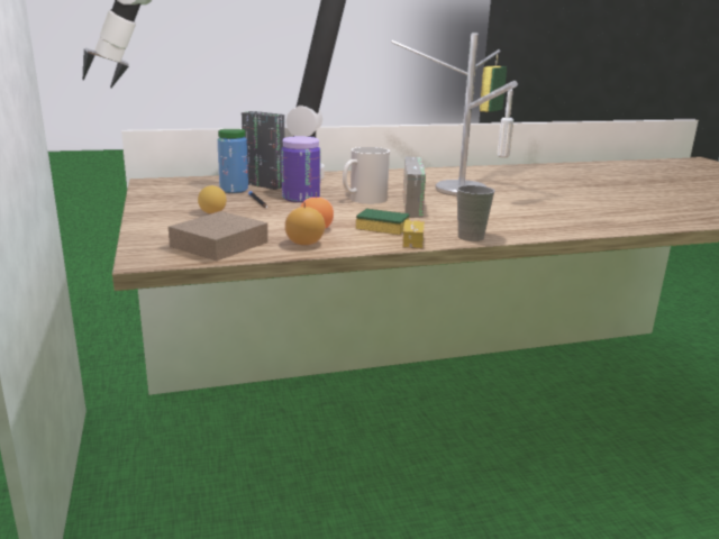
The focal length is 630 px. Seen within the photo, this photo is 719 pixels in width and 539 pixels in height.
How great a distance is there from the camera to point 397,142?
68.60 inches

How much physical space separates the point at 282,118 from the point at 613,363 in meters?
1.35

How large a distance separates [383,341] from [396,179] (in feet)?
1.92

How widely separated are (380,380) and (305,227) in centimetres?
96.2

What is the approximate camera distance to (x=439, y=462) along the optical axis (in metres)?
1.56

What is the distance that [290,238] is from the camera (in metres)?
1.07

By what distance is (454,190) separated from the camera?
144.1 cm

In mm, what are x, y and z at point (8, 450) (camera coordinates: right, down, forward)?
(-554, 286, 983)

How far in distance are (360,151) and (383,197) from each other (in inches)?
4.65

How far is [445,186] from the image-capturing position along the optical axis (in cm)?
146.6

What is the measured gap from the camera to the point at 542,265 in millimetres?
2031

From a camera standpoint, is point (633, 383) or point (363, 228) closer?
point (363, 228)

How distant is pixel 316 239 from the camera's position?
107.2 cm

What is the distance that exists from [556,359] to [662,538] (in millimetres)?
769

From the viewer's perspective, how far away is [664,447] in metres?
1.64

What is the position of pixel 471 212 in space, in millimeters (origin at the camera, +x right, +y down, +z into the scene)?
(196, -100, 1112)

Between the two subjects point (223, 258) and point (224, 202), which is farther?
point (224, 202)

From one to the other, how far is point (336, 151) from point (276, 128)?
0.32 metres

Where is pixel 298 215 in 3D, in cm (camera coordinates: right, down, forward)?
(-10.3, -9.2, 105.7)

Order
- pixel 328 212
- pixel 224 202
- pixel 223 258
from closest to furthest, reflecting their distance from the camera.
1. pixel 223 258
2. pixel 328 212
3. pixel 224 202

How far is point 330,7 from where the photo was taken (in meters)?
1.40

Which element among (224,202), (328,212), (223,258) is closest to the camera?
(223,258)
